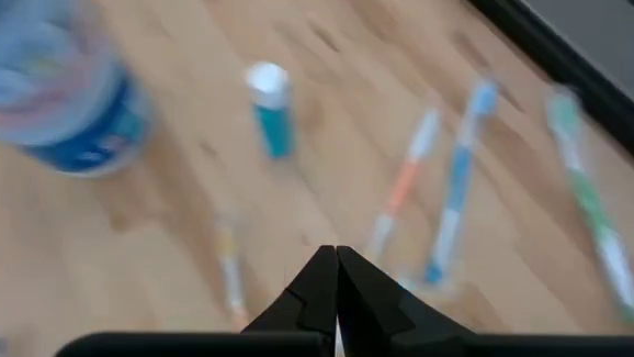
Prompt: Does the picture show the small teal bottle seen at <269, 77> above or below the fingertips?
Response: In the picture, the small teal bottle seen at <269, 77> is above the fingertips.

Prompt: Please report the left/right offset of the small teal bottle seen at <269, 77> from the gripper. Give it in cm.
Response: The left-right offset of the small teal bottle seen at <269, 77> with respect to the end effector is 3.2 cm to the left.

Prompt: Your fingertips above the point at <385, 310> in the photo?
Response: Yes.

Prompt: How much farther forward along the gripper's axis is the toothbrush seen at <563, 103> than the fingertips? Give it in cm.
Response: Only counting the approach direction, the toothbrush seen at <563, 103> is forward of the fingertip plane by 23.3 cm.

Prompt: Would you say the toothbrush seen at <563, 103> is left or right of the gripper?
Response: Relative to the gripper, the toothbrush seen at <563, 103> is on the right.

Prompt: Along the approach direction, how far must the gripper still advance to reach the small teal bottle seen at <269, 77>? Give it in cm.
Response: Ignoring sideways offset, the small teal bottle seen at <269, 77> is ahead of the fingertips along the gripper's pointing direction by 14.9 cm.

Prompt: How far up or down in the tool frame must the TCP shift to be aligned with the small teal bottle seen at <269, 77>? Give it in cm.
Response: The up/down move of the end effector in its own frame that lines it up with the small teal bottle seen at <269, 77> is 4.8 cm up.

